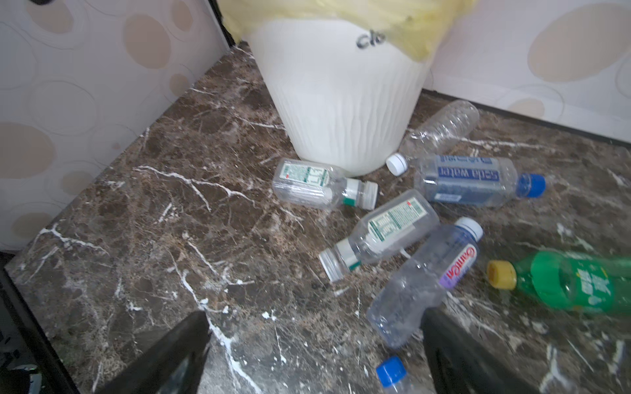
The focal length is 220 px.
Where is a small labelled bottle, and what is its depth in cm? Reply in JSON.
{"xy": [404, 219], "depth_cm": 28.8}
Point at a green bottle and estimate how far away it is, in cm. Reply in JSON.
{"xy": [572, 281], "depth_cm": 23.6}
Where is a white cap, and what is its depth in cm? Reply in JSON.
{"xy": [465, 223], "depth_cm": 29.3}
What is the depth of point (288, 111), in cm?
29.6
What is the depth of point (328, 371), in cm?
27.8
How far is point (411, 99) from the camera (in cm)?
28.6
